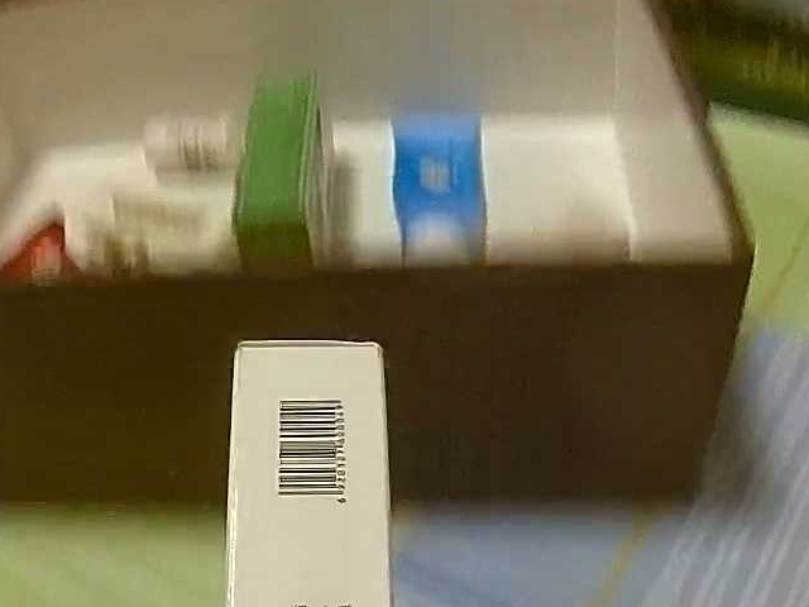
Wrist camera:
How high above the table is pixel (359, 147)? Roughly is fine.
Approximately 0.00 m.
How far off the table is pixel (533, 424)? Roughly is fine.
Approximately 0.05 m.
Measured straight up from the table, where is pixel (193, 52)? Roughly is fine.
Approximately 0.06 m.
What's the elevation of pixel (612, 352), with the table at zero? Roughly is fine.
Approximately 0.08 m.
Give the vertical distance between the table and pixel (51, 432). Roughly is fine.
Approximately 0.05 m.
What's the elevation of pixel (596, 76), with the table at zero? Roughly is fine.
Approximately 0.03 m.
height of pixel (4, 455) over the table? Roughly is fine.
Approximately 0.04 m.
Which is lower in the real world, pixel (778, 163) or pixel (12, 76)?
Pixel (778, 163).
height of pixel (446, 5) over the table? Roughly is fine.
Approximately 0.08 m.
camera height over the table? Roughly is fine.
Approximately 0.28 m.
